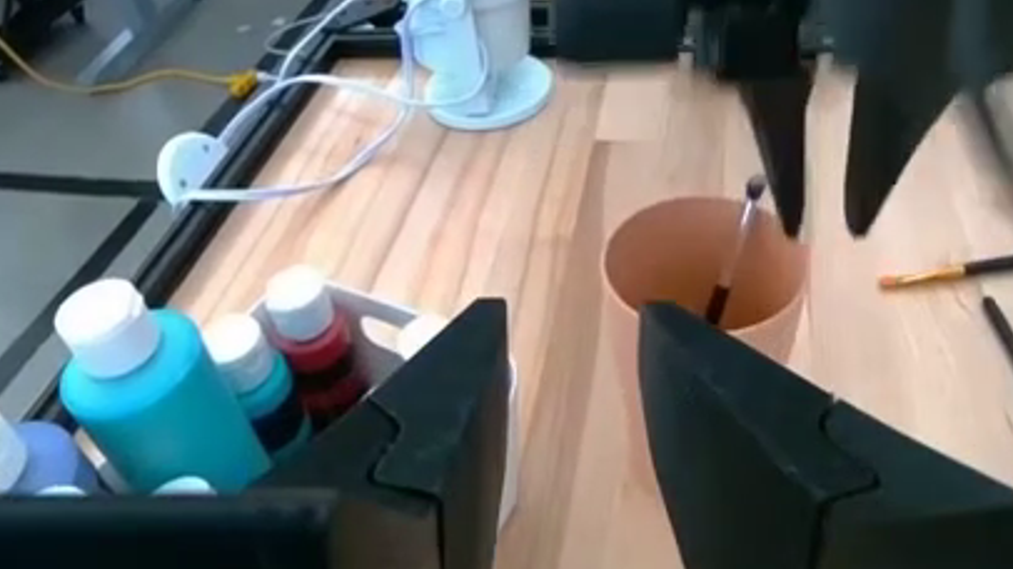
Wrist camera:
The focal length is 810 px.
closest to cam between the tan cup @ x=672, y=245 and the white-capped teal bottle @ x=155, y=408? the white-capped teal bottle
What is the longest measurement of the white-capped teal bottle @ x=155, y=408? ~7.8 centimetres
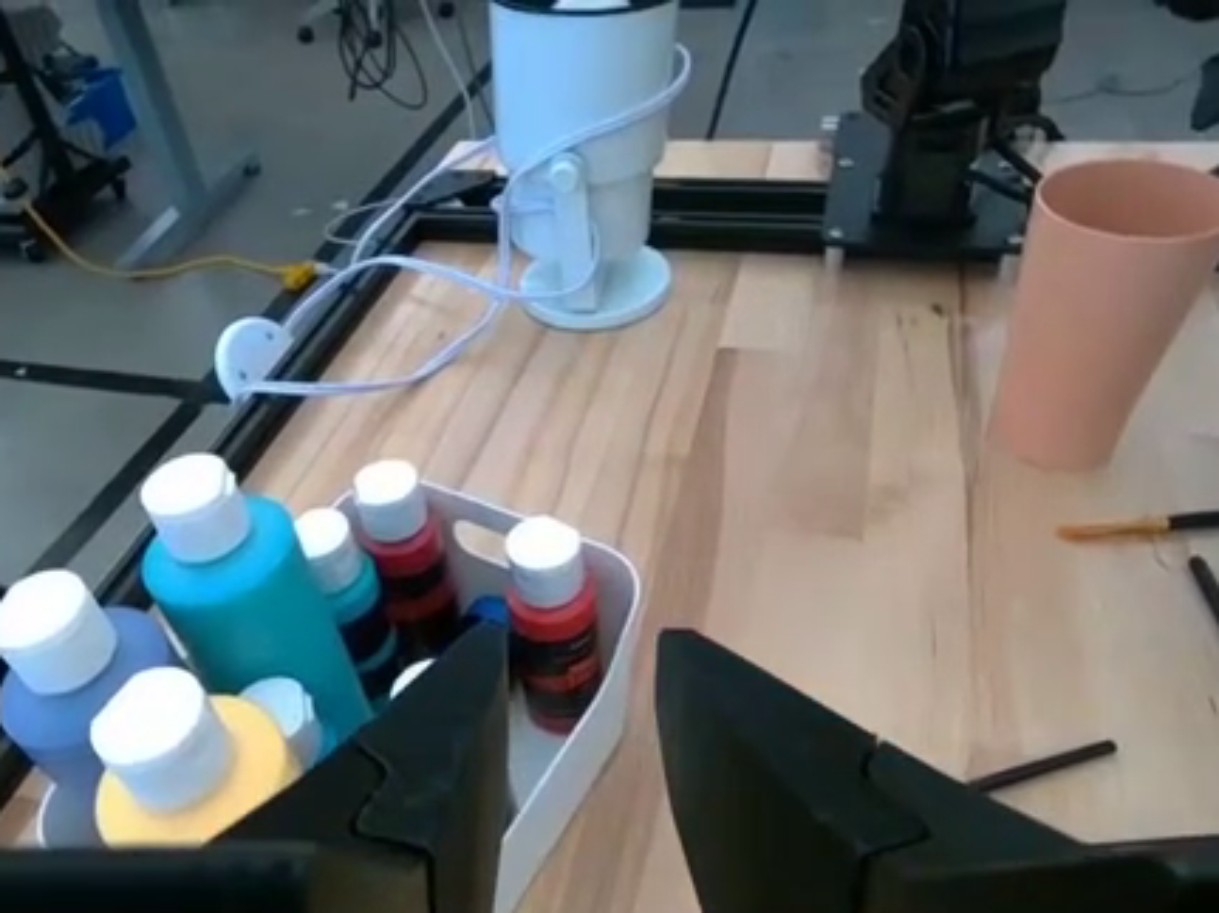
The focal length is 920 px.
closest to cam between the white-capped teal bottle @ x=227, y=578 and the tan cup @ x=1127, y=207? the white-capped teal bottle
